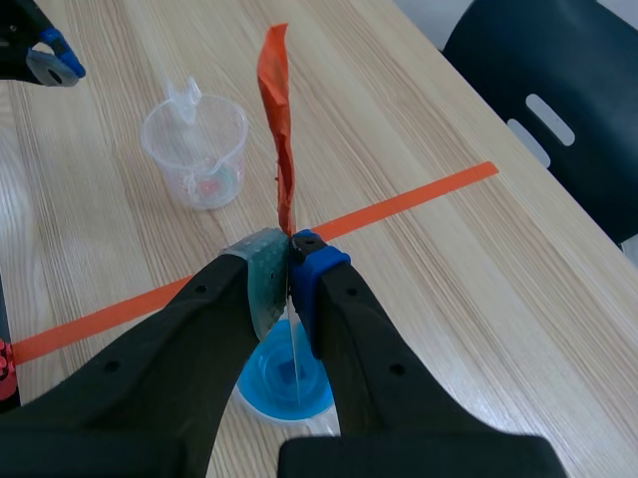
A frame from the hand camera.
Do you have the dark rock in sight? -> Nope
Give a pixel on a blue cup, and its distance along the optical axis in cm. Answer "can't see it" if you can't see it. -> (267, 385), 32 cm
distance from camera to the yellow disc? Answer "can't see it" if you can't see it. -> can't see it
